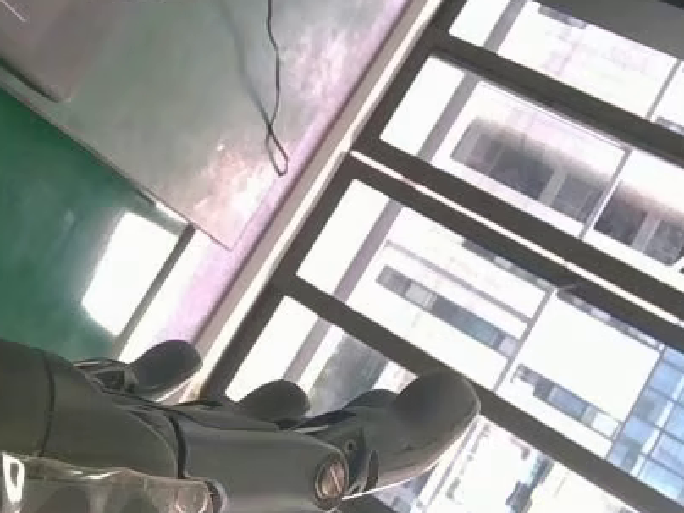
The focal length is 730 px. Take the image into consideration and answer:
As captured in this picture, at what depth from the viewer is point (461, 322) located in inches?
126.80

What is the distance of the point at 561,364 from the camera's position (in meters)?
3.10

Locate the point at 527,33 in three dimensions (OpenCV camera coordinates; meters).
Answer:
(0.895, -1.089, 3.557)

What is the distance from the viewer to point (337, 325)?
129.18 inches

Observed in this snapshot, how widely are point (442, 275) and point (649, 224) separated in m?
0.90

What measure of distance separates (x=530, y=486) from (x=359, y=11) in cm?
261.9

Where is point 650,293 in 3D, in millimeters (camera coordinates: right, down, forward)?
(1267, 149, 3116)

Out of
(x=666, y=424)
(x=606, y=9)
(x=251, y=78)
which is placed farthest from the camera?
(x=666, y=424)

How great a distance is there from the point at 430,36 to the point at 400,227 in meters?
1.02

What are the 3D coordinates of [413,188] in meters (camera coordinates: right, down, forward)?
(0.330, -0.321, 3.444)

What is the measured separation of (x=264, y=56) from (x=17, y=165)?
259 millimetres

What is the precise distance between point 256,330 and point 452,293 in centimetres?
89.6

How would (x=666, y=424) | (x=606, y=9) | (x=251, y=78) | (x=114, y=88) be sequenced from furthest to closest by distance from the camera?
(x=666, y=424), (x=251, y=78), (x=114, y=88), (x=606, y=9)

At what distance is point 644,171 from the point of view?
3.28 m

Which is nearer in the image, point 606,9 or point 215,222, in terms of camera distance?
point 606,9

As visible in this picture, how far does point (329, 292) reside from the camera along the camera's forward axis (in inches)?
131.60

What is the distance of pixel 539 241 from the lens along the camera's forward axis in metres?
3.28

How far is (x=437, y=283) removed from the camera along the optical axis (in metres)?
3.29

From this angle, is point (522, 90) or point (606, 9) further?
point (522, 90)

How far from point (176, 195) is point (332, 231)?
2805 mm

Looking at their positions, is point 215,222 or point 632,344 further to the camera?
point 632,344

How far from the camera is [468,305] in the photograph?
3239 mm

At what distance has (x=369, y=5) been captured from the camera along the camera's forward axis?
2.543 ft
